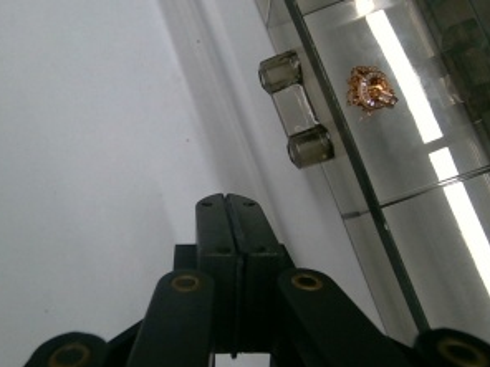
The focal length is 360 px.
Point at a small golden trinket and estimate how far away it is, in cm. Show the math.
Location: (371, 95)
Edge pixels: (373, 66), (373, 109)
Size in the image = 109 - 66 = 43 px
True size: about 1.4 cm
Distance from the camera = focal length * true size / size in the image = 360 * 1.4 / 43 = 11.7 cm
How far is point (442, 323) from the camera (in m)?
0.142
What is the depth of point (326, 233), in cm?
14.8
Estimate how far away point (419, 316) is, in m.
0.142
